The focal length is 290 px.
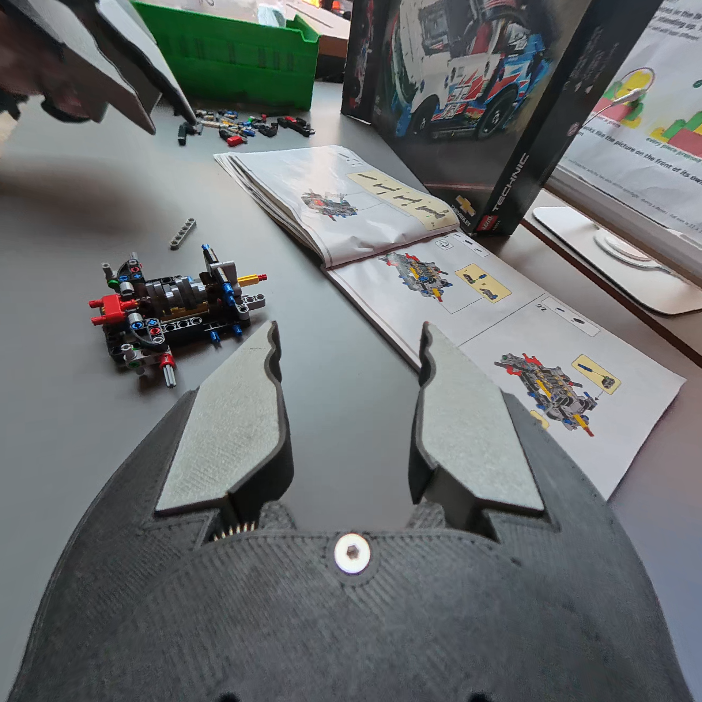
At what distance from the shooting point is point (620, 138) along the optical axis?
1.004 feet

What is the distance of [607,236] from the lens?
1.337 feet

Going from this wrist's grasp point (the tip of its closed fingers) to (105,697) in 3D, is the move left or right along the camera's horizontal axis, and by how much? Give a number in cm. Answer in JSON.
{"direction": "left", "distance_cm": 3.0}

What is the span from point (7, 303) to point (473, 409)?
30.5cm

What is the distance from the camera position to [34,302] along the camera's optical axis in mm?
209

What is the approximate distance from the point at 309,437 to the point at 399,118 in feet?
1.737

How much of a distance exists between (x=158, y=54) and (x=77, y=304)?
233mm

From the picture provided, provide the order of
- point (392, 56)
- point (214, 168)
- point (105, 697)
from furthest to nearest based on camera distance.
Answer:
1. point (392, 56)
2. point (214, 168)
3. point (105, 697)

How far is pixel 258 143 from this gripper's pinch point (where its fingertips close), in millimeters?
428

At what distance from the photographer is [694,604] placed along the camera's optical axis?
157mm

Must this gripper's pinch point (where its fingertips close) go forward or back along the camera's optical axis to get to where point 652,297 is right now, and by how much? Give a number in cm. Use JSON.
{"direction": "forward", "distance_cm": 18.5}

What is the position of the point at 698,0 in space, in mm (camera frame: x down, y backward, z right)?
(-324, -273, 321)

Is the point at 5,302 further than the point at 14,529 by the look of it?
Yes

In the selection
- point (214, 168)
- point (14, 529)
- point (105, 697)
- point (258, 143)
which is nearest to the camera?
point (105, 697)

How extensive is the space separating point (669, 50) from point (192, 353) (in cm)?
51.6

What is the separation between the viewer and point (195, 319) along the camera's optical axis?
0.202 metres

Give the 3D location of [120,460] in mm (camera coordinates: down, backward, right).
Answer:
(59, -157, -123)

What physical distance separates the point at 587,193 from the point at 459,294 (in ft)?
0.604

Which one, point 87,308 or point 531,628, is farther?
point 87,308

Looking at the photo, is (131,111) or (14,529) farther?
(131,111)

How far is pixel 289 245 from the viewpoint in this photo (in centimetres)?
29.8

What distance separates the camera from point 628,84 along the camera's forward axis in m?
0.305

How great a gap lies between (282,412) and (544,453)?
68 mm

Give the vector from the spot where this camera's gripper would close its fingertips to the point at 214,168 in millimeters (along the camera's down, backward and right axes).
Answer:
(-215, -216, -170)

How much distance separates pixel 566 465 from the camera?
0.227ft

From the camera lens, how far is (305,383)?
8.02 inches

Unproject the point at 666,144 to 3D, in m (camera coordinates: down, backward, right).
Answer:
(-0.198, -0.283, 0.303)
